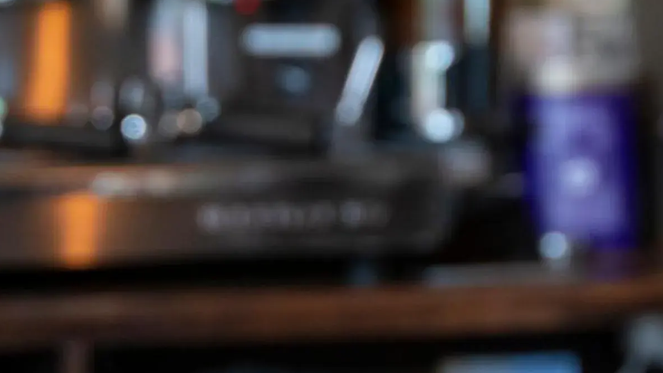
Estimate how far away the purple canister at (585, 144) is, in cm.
243.7
